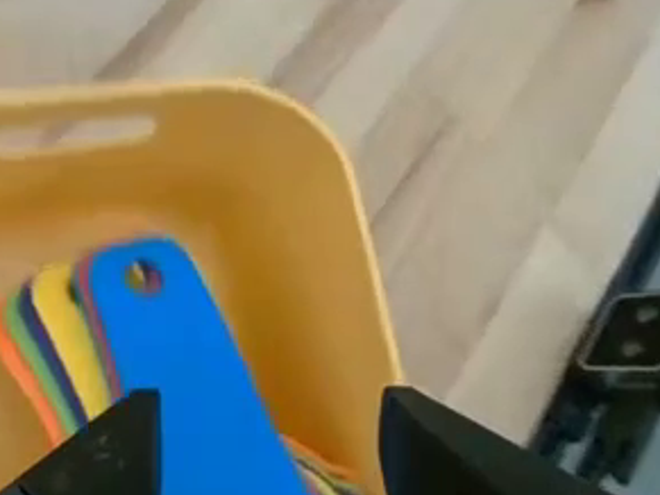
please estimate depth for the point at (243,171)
23.2 cm
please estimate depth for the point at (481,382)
32.4 cm
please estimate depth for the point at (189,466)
16.9 cm
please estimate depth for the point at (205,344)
18.4 cm
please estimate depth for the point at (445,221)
33.3 cm
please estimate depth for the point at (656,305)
33.2 cm
